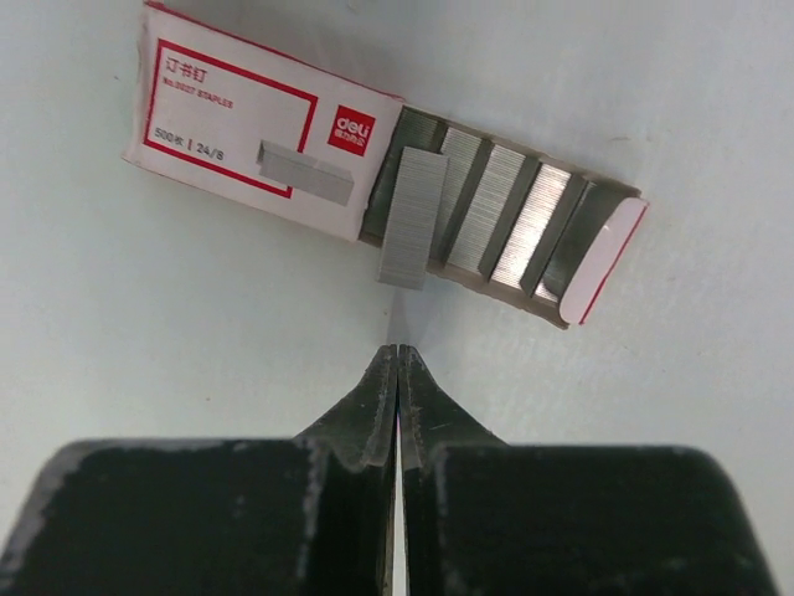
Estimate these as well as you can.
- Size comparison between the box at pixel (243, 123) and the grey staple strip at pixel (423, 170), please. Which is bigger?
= box
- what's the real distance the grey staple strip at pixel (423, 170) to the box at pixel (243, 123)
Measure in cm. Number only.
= 4.7
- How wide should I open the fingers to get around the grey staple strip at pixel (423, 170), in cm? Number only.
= 1.2
